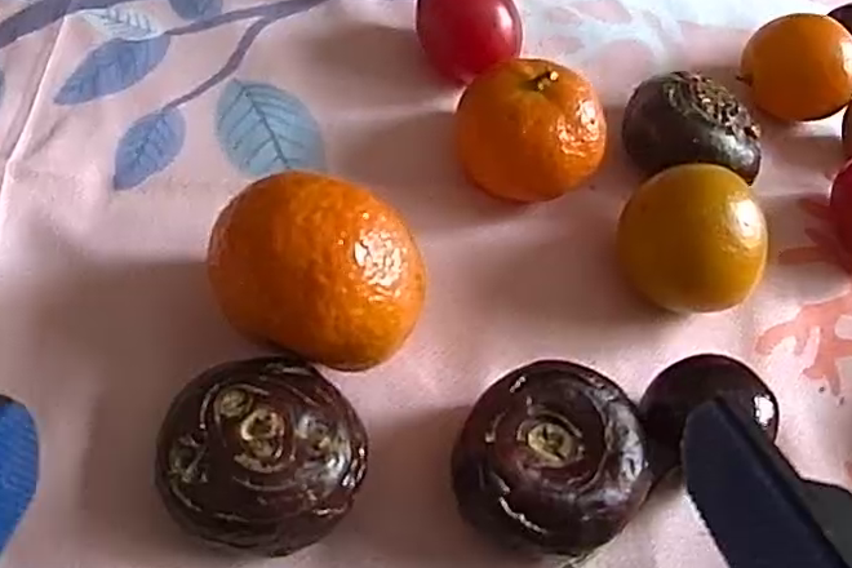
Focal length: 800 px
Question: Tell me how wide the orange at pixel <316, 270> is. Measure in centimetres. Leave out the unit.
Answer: 4.3

